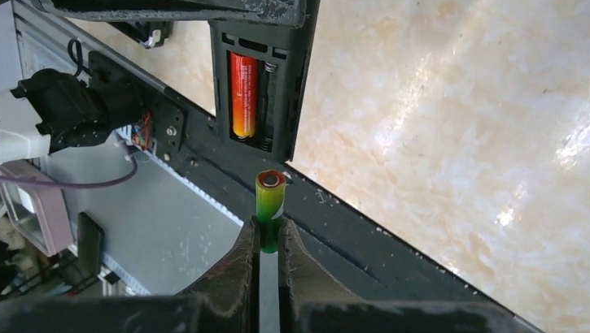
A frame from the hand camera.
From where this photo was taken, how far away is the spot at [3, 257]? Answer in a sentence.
Looking through the camera, the spot at [3, 257] is about 2.505 m away.
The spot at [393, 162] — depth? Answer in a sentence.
In this image, the depth of the spot at [393, 162] is roughly 0.349 m.
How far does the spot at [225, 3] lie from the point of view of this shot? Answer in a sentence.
The photo places the spot at [225, 3] at a depth of 0.107 m.
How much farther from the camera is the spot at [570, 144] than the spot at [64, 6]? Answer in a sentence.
From the viewpoint, the spot at [570, 144] is farther than the spot at [64, 6] by approximately 0.164 m.
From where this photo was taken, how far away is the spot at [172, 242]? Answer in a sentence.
Along the camera's viewing axis, the spot at [172, 242] is 0.600 m out.
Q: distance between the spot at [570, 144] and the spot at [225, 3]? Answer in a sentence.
A straight line from the spot at [570, 144] to the spot at [225, 3] would be 0.285 m long.
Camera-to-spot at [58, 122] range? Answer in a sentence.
From the viewpoint of this photo, the spot at [58, 122] is 0.379 m away.
